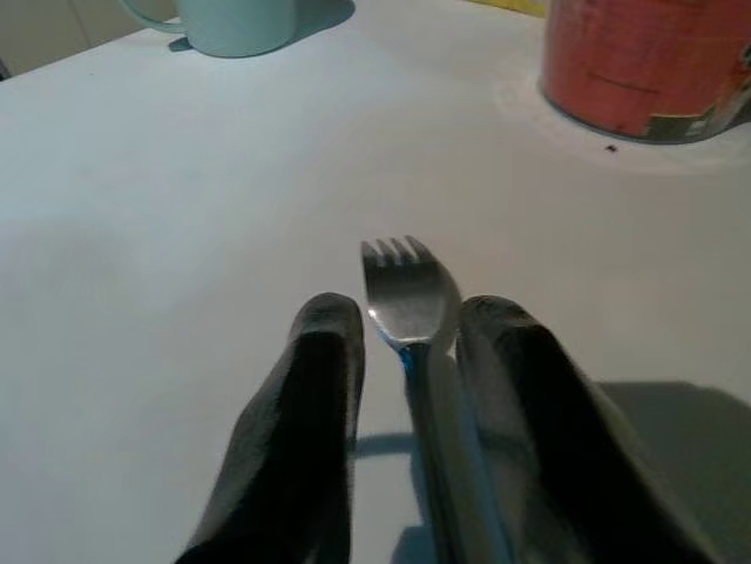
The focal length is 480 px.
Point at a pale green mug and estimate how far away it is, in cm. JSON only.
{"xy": [223, 28], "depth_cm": 27.9}
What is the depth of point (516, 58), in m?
0.29
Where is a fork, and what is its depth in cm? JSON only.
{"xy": [407, 288], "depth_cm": 16.2}
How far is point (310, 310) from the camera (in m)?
0.10
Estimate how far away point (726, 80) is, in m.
0.18
